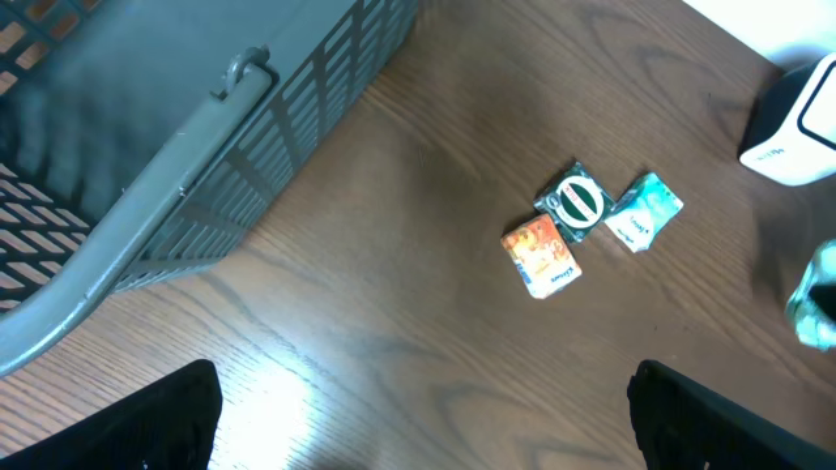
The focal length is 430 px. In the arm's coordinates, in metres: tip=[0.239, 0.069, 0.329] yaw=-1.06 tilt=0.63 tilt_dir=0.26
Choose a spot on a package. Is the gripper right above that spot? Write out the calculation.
Package: at (536, 247)
Going straight down, the gripper lands at: (362, 318)
Error right in the image ~ 0.172 m
Error up in the image ~ 0.071 m
Image right, in the arm's axes = (cos(yaw), sin(yaw)) = (cos(-1.06), sin(-1.06)) = (0.489, -0.872)
Image up, in the arm's axes = (-sin(yaw), cos(yaw)) = (0.872, 0.489)
Move = error right * image right + error up * image up = 0.172 * (0.489, -0.872) + 0.071 * (0.872, 0.489) = (0.146, -0.115) m
Goal = tip + move = (0.239, 0.069) + (0.146, -0.115) = (0.385, -0.046) m
Length of the move = sqrt(0.146**2 + (-0.115)**2) = 0.186 m
Lined up (within 0.02 m)? 0.186 >= 0.02, so no
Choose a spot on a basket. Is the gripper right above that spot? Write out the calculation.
Basket: at (149, 167)
Going straight down, the gripper lands at: (362, 318)
Error right in the image ~ -0.099 m
Error up in the image ~ 0.073 m
Image right, in the arm's axes = (cos(yaw), sin(yaw)) = (cos(-1.06), sin(-1.06)) = (0.489, -0.872)
Image up, in the arm's axes = (-sin(yaw), cos(yaw)) = (0.872, 0.489)
Move = error right * image right + error up * image up = -0.099 * (0.489, -0.872) + 0.073 * (0.872, 0.489) = (0.015, 0.122) m
Goal = tip + move = (0.239, 0.069) + (0.015, 0.122) = (0.254, 0.191) m
Length of the move = sqrt(0.015**2 + 0.122**2) = 0.123 m
Lined up (within 0.02 m)? 0.123 >= 0.02, so no
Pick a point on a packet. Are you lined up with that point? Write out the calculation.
Packet: at (648, 206)
Going straight down, the gripper lands at: (362, 318)
Error right in the image ~ 0.299 m
Error up in the image ~ 0.118 m
Image right, in the arm's axes = (cos(yaw), sin(yaw)) = (cos(-1.06), sin(-1.06)) = (0.489, -0.872)
Image up, in the arm's axes = (-sin(yaw), cos(yaw)) = (0.872, 0.489)
Move = error right * image right + error up * image up = 0.299 * (0.489, -0.872) + 0.118 * (0.872, 0.489) = (0.249, -0.203) m
Goal = tip + move = (0.239, 0.069) + (0.249, -0.203) = (0.488, -0.134) m
Length of the move = sqrt(0.249**2 + (-0.203)**2) = 0.321 m
Lined up (within 0.02 m)? 0.321 >= 0.02, so no
